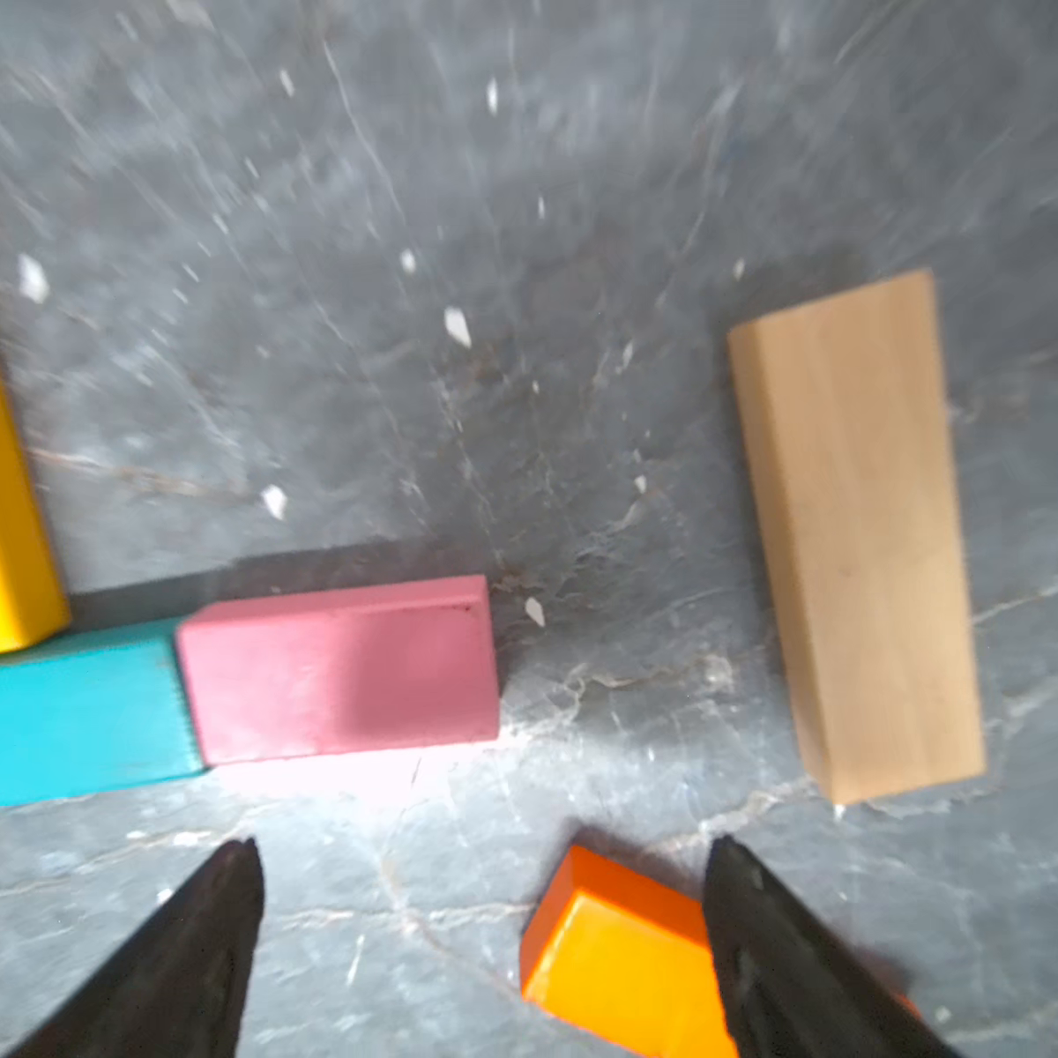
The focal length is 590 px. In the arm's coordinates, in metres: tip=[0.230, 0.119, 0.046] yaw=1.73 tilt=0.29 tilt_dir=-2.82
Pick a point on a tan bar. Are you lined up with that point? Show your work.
Tan bar: at (859, 531)
Spot straight below the gripper: (511, 739)
Error right in the picture ~ 0.063 m
Error up in the picture ~ 0.049 m
Picture right, in the arm's axes = (cos(yaw), sin(yaw)) = (cos(1.73), sin(1.73)) = (-0.159, 0.987)
Picture up, in the arm's axes = (-sin(yaw), cos(yaw)) = (-0.987, -0.159)
Move = error right * picture right + error up * picture up = 0.063 * (-0.159, 0.987) + 0.049 * (-0.987, -0.159) = (-0.058, 0.054) m
Goal = tip + move = (0.230, 0.119) + (-0.058, 0.054) = (0.172, 0.173) m
Distance to move = sqrt((-0.058)**2 + 0.054**2) = 0.079 m
Lined up (within 0.02 m)? 0.079 >= 0.02, so no
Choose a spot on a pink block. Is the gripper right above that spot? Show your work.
Pink block: at (339, 667)
Spot straight below the gripper: (511, 739)
Error right in the picture ~ -0.033 m
Error up in the picture ~ 0.022 m
Picture right, in the arm's axes = (cos(yaw), sin(yaw)) = (cos(1.73), sin(1.73)) = (-0.159, 0.987)
Picture up, in the arm's axes = (-sin(yaw), cos(yaw)) = (-0.987, -0.159)
Move = error right * picture right + error up * picture up = -0.033 * (-0.159, 0.987) + 0.022 * (-0.987, -0.159) = (-0.016, -0.036) m
Goal = tip + move = (0.230, 0.119) + (-0.016, -0.036) = (0.214, 0.083) m
Distance to move = sqrt((-0.016)**2 + (-0.036)**2) = 0.039 m
Lined up (within 0.02 m)? 0.039 >= 0.02, so no
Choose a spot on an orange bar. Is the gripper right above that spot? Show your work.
Orange bar: at (612, 954)
Spot straight below the gripper: (511, 739)
Error right in the picture ~ 0.023 m
Error up in the picture ~ -0.039 m
Picture right, in the arm's axes = (cos(yaw), sin(yaw)) = (cos(1.73), sin(1.73)) = (-0.159, 0.987)
Picture up, in the arm's axes = (-sin(yaw), cos(yaw)) = (-0.987, -0.159)
Move = error right * picture right + error up * picture up = 0.023 * (-0.159, 0.987) + (-0.039) * (-0.987, -0.159) = (0.035, 0.029) m
Goal = tip + move = (0.230, 0.119) + (0.035, 0.029) = (0.265, 0.148) m
Distance to move = sqrt(0.035**2 + 0.029**2) = 0.045 m
Lined up (within 0.02 m)? 0.045 >= 0.02, so no
